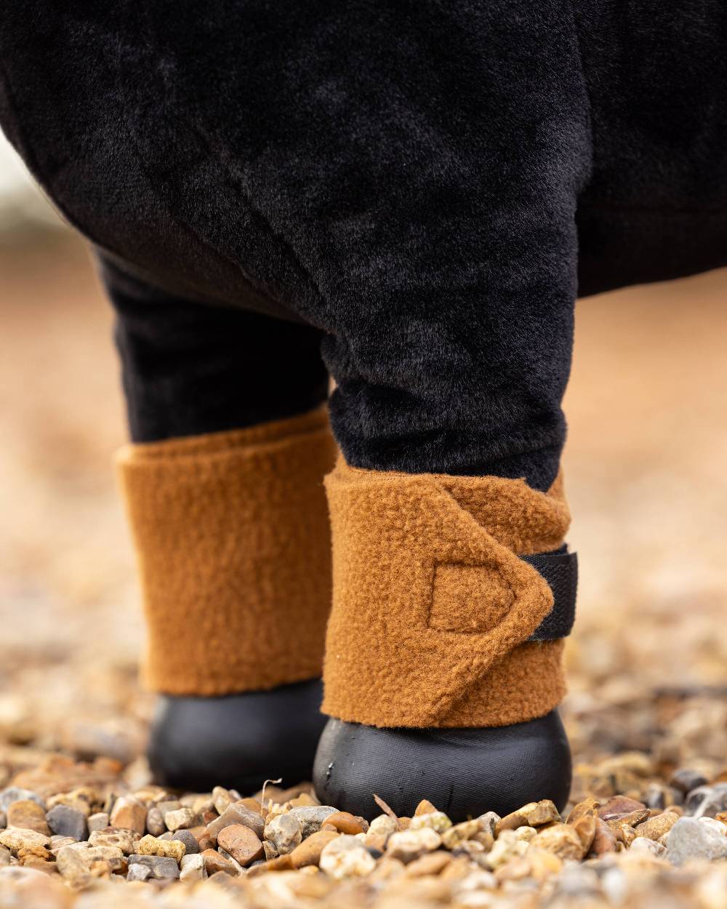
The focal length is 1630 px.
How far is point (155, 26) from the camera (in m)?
0.34
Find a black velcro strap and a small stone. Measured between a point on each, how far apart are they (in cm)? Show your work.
Black velcro strap: at (560, 590), depth ≈ 36.3 cm
Small stone: at (530, 817), depth ≈ 35.6 cm
Gap across the image ≈ 4.9 cm
Depth gap = 36.3 − 35.6 = 0.7 cm
Straight-line distance = √(gap across the image² + depth gap²) = √(4.9² + 0.7²) = 4.9 cm
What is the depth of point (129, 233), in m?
0.37
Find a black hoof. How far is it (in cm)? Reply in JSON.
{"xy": [443, 768], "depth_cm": 35.9}
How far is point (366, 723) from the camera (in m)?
0.36
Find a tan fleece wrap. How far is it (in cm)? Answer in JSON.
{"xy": [233, 555], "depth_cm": 43.1}
